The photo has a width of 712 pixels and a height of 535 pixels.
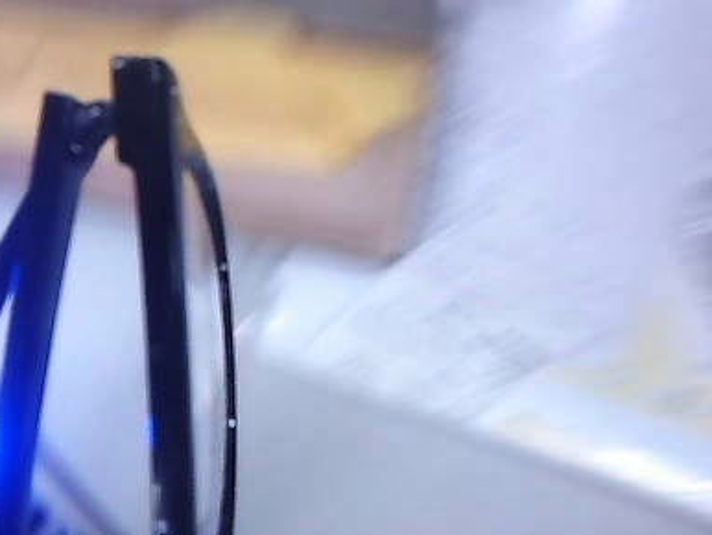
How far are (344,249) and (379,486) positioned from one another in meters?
0.076

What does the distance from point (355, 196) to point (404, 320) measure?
39mm

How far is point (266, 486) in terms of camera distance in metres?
0.266

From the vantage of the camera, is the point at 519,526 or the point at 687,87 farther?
the point at 519,526

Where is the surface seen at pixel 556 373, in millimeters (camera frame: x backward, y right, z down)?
(-249, 58, 31)

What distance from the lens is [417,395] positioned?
0.255 meters

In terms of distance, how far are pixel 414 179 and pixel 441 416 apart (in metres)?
0.072

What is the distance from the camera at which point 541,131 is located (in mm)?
238

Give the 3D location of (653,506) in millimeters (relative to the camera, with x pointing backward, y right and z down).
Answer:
(-256, 87, 71)

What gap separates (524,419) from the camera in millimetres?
253

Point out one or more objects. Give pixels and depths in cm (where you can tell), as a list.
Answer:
- black-framed glasses (163,316)
- blurred case (214,83): 24.3 cm

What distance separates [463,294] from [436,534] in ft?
0.257

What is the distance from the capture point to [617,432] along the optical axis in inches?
9.89

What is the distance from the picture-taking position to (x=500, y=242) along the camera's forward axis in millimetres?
243

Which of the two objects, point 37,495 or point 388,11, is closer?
point 388,11

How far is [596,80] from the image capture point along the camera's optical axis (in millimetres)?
236

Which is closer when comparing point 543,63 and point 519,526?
point 543,63

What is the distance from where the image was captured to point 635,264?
9.50 inches
